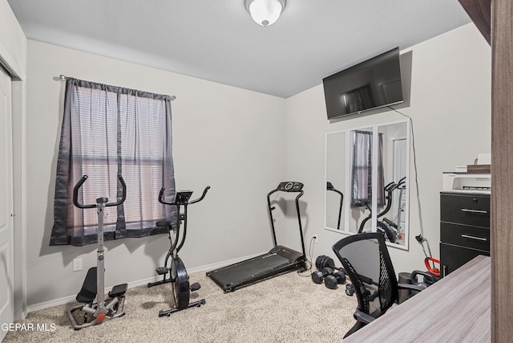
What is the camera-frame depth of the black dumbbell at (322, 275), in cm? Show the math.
Edge pixels: (311, 278), (333, 273)
Real span parallel to the image plane ≈ 28.4 cm
Span in pixels = sqrt((333 - 311)^2 + (278 - 273)^2) = 23 px
Focal length ≈ 250 px
Depth = focal length * real span / span in pixels = 250 * 28.4 / 23 = 308.7 cm
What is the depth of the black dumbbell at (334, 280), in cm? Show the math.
Edge pixels: (325, 285), (345, 275)
Real span parallel to the image plane ≈ 27.1 cm
Span in pixels = sqrt((345 - 325)^2 + (285 - 275)^2) = 22 px
Depth = focal length * real span / span in pixels = 250 * 27.1 / 22 = 308.0 cm
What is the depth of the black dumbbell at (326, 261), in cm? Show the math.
Edge pixels: (315, 263), (334, 263)
Real span parallel to the image plane ≈ 26.0 cm
Span in pixels = 334 - 315 = 19 px
Depth = focal length * real span / span in pixels = 250 * 26.0 / 19 = 342.1 cm
